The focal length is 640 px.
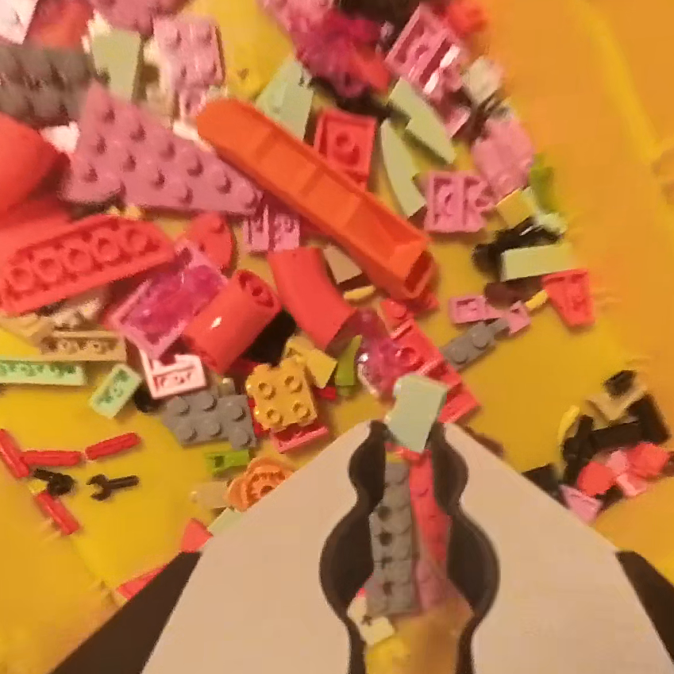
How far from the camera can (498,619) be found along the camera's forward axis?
0.247 feet

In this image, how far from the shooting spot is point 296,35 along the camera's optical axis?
0.201m

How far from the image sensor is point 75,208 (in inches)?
7.99

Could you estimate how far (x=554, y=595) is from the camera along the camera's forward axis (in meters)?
0.079

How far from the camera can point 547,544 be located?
89 mm

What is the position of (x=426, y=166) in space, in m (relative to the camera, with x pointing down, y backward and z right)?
(-0.046, -0.204, 0.028)

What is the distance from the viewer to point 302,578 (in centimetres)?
8.6

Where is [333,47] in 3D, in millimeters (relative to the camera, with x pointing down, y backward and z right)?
(-72, -198, 2)

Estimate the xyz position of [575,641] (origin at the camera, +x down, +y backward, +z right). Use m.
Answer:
(0.038, -0.070, 0.030)

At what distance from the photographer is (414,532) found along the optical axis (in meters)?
0.196

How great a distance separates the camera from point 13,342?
204 millimetres

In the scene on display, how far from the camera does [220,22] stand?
208 mm
